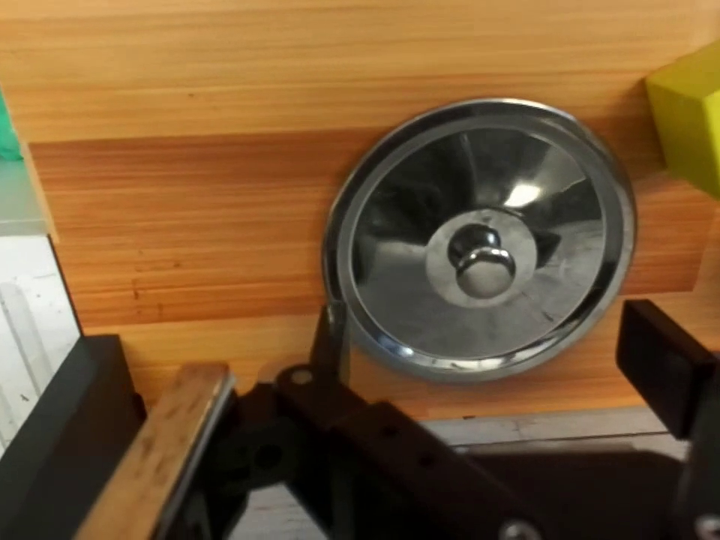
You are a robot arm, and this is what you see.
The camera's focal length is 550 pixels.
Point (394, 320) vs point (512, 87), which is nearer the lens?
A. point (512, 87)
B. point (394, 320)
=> A. point (512, 87)
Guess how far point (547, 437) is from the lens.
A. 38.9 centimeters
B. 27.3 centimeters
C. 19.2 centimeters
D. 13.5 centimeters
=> C. 19.2 centimeters
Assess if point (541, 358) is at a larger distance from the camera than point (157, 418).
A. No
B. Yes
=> B. Yes
